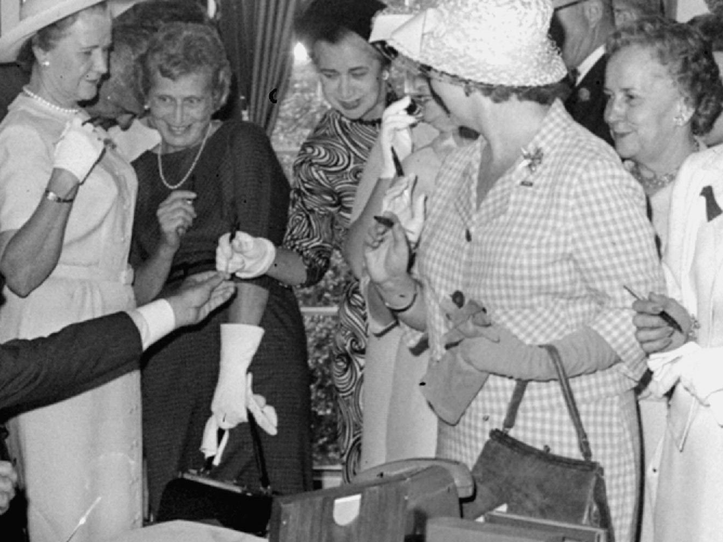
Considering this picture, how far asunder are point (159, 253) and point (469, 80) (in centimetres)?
131

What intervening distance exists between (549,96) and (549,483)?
112 cm

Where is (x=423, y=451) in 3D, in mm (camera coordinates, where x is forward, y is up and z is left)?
(3663, -422, -145)

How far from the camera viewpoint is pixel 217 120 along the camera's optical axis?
4267 mm

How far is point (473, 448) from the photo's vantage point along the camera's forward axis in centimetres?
301

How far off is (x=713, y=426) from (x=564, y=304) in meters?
0.36

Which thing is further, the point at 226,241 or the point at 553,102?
the point at 226,241

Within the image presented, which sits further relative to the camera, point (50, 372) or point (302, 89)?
point (302, 89)

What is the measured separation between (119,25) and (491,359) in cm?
179

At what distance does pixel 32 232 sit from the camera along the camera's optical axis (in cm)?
365

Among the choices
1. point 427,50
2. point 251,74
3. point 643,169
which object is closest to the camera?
point 427,50

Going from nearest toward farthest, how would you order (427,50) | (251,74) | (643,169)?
(427,50) < (643,169) < (251,74)

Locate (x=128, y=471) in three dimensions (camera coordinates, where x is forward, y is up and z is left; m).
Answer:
(3.84, -0.49, 0.57)

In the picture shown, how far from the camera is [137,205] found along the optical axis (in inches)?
161

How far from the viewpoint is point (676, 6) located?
568 centimetres

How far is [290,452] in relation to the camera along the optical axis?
4.14 metres

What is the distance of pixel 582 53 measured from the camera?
3.89 m

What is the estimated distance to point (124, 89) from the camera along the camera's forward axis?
4248mm

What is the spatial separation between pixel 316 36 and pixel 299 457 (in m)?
1.11

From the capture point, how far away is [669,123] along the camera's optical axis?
3.45 meters

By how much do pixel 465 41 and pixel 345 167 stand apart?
1.29m

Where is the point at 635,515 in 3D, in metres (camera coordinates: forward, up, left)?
(3.07, -0.48, -0.53)

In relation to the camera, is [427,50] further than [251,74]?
No
